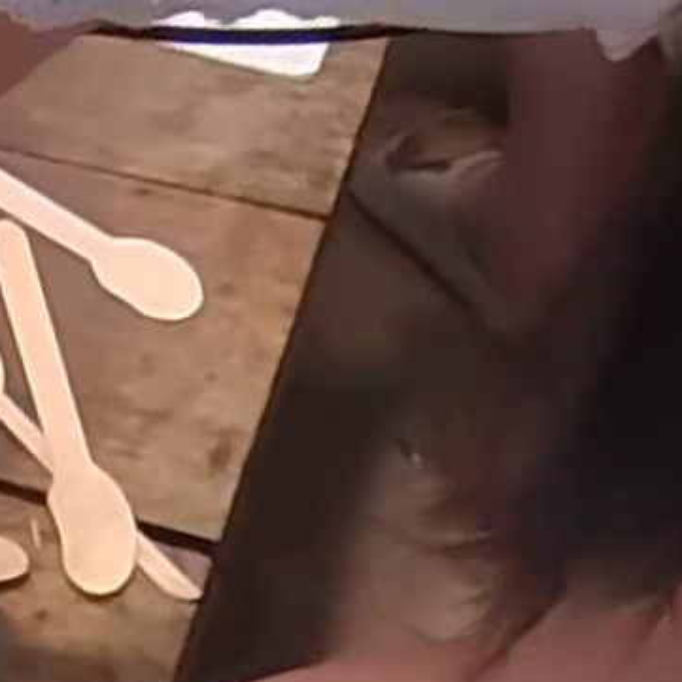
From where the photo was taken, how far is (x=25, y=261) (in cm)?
55.5

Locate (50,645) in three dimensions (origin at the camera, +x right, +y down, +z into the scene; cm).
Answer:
(-9.7, 10.0, 48.8)

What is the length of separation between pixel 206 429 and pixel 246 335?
0.133ft

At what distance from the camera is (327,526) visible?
0.940 m

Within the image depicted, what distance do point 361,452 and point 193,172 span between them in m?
0.418

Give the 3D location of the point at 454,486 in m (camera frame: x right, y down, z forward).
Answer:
(0.072, 0.092, 0.953)

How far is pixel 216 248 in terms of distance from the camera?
21.80 inches

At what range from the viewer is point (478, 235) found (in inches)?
36.50

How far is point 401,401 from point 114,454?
483mm

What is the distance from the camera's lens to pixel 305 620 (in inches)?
35.87

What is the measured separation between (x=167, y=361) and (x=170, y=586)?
0.083 metres

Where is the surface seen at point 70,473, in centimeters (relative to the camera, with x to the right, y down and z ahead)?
(-9.5, 4.6, 51.2)

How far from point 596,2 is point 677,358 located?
8.7 centimetres

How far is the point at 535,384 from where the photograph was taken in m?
0.977

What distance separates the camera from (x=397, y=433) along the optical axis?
38.25 inches

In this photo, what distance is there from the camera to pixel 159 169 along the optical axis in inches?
22.74

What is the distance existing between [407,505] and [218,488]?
17.77 inches

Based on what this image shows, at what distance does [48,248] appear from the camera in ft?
1.836
